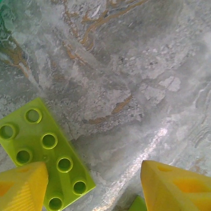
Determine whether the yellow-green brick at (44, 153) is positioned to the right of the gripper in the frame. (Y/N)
N
